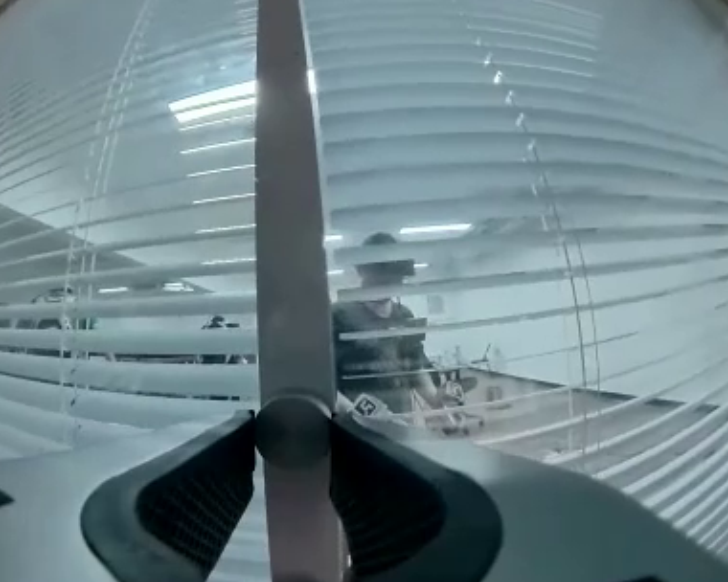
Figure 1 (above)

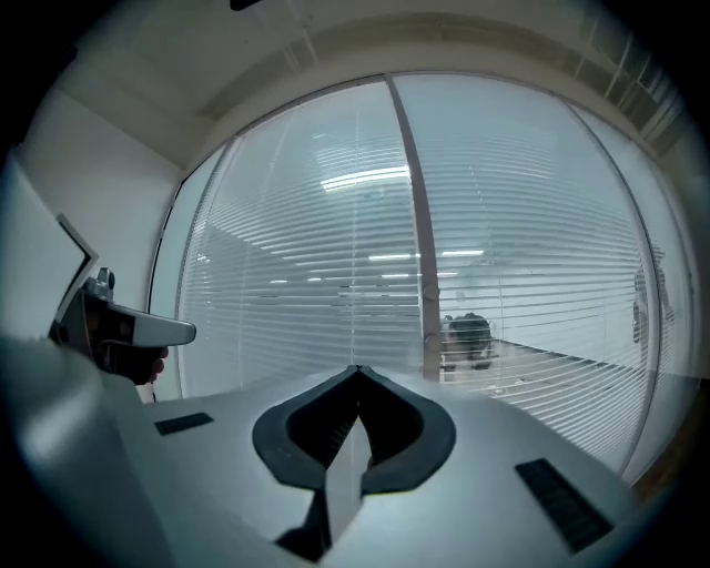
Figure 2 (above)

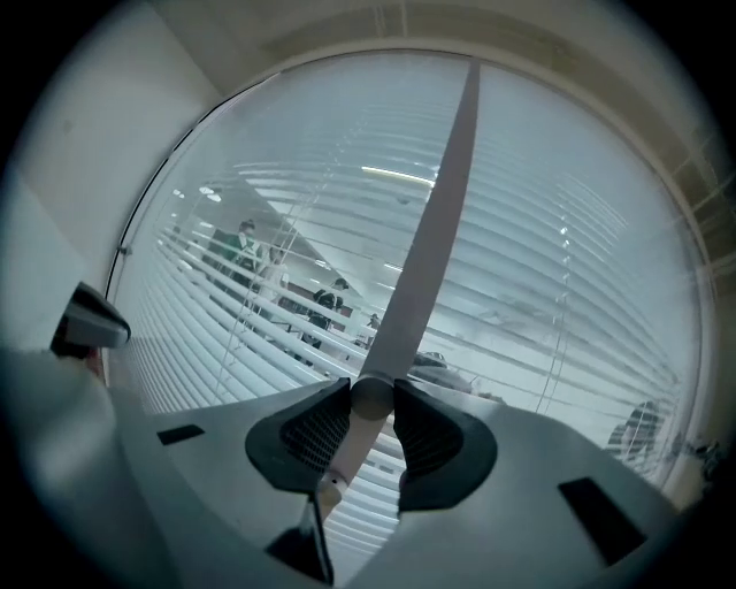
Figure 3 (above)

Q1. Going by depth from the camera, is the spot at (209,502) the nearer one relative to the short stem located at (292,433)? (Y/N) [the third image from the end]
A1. Y

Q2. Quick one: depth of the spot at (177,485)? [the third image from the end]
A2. 5.6 centimetres

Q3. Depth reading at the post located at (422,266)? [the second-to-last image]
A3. 33.9 centimetres

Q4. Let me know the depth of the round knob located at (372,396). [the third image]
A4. 10.7 centimetres

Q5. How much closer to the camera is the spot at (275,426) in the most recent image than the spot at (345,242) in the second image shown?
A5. 36.3 centimetres

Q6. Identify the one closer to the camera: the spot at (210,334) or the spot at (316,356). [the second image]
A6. The spot at (316,356)

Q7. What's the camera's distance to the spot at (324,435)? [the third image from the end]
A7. 11.0 centimetres

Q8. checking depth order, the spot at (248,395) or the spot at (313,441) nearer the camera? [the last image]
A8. The spot at (313,441)

